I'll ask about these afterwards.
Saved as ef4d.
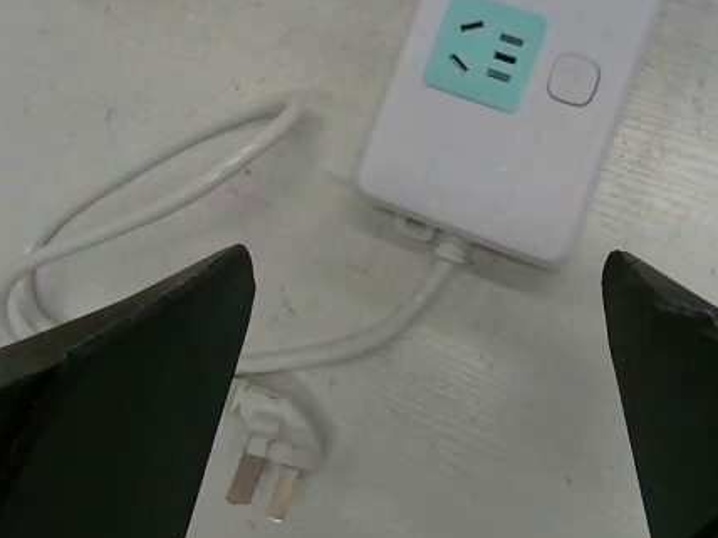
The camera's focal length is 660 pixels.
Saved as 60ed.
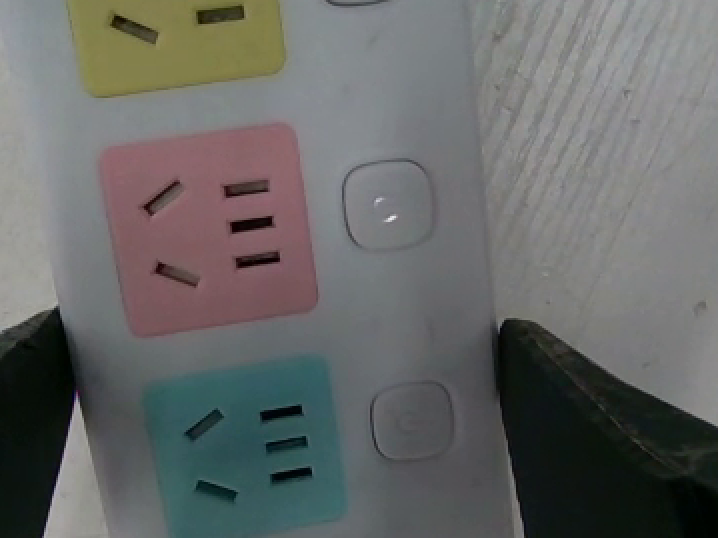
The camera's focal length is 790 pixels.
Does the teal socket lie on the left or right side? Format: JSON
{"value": "left"}

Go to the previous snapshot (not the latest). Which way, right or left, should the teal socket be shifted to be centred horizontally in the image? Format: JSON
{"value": "left"}

